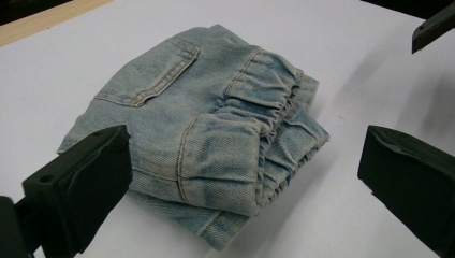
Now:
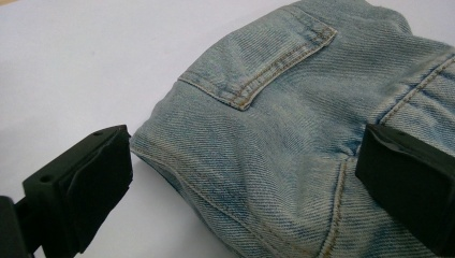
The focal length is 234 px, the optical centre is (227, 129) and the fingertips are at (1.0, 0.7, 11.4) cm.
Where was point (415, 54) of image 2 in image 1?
[243, 54]
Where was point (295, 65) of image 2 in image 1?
[179, 75]
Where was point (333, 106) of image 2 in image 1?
[203, 94]
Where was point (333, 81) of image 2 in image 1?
[204, 80]
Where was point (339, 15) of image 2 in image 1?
[200, 39]
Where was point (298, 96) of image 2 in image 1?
[184, 95]
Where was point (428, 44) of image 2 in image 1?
[247, 47]
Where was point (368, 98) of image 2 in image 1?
[219, 83]
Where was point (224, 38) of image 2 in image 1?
[124, 66]
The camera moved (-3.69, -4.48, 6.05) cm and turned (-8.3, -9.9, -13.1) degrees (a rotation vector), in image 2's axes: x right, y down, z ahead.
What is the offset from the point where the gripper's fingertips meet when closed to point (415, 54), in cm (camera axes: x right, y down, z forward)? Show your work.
Match in image 1: (243, 54)
Lens distortion: small
Corrected for the turn = (243, 54) rotated by (8.3, 9.9, 13.1) degrees = (309, 22)
Parallax in x = 309 - 415 = -106 px
Pixels from centre = 309 - 227 = 82 px
Depth = (focal length * move right - pixels from centre * move ahead) / parallax = (234 * (-3.69) - 82 * 6.05) / (-106) = (-863.46 - 496.1) / (-106) = -1359.56 / (-106) = 12.8 cm
Right of the camera: about 10.4 cm
Down from the camera: about -4.2 cm
Offset = (right, down, depth) - fingertips = (10.4, -4.2, 12.8) - (1.0, 0.7, 11.4) = (9.4, -4.9, 1.4) cm
Between the fingers? no
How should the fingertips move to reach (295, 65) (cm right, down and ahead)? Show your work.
Match in image 1: (179, 75)
Lens distortion: small
Corrected for the turn = (179, 75) rotated by (8.3, 9.9, 13.1) degrees = (236, 34)
Parallax in x = 236 - 295 = -59 px
Pixels from centre = 236 - 227 = 9 px
Depth = (focal length * move right - pixels from centre * move ahead) / parallax = (234 * (-3.69) - 9 * 6.05) / (-59) = (-863.46 - 54.45) / (-59) = -917.91 / (-59) = 15.6 cm
Right of the camera = (x - centre x) * depth / focal length = (295 - 227) * 15.6 / 234 = 4.5 cm
Down from the camera = (y - centre y) * depth / focal length = (65 - 129) * 15.6 / 234 = -4.3 cm
Offset = (right, down, depth) - fingertips = (4.5, -4.3, 15.6) - (1.0, 0.7, 11.4) = (3.5, -5.0, 4.2) cm
Between the fingers? no
